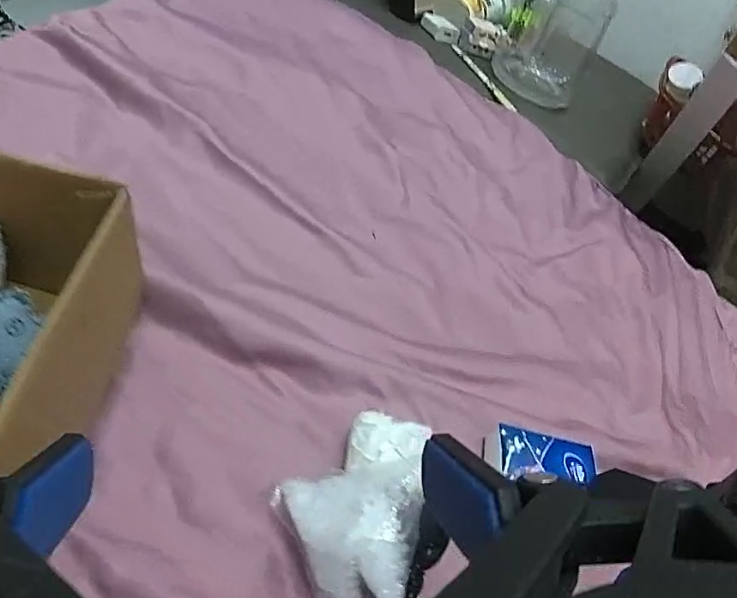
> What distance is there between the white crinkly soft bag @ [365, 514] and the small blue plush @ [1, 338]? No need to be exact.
188mm
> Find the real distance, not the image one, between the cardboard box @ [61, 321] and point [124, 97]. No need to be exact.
292mm
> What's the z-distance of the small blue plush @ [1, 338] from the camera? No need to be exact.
264mm
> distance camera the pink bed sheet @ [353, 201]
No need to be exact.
460mm
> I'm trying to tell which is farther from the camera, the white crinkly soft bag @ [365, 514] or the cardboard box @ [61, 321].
The white crinkly soft bag
